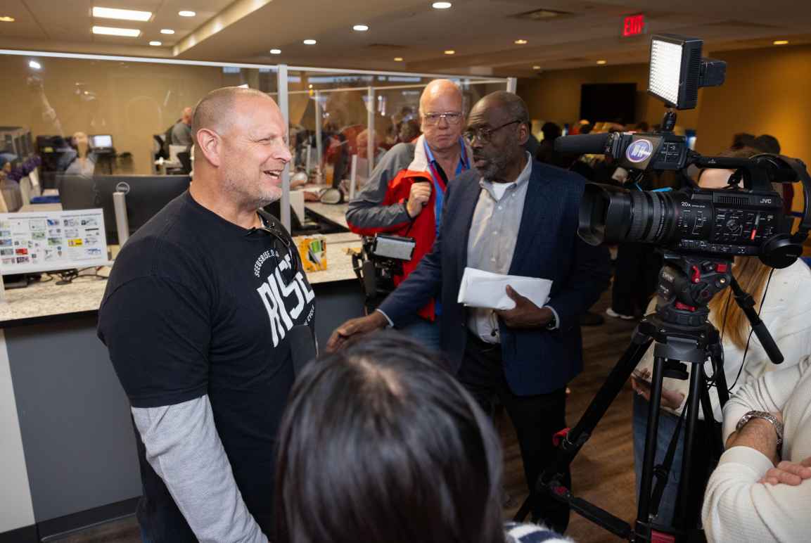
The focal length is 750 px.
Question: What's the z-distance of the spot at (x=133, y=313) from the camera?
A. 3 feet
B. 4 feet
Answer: B

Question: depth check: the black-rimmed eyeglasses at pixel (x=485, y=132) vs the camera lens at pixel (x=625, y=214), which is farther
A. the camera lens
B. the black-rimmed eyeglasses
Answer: B

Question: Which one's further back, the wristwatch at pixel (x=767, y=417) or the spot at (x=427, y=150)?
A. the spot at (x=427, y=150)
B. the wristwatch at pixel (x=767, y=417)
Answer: A

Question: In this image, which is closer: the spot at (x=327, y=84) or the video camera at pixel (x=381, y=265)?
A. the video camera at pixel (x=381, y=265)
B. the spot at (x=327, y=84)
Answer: A

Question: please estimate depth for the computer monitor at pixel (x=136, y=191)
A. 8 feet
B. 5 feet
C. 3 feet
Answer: A

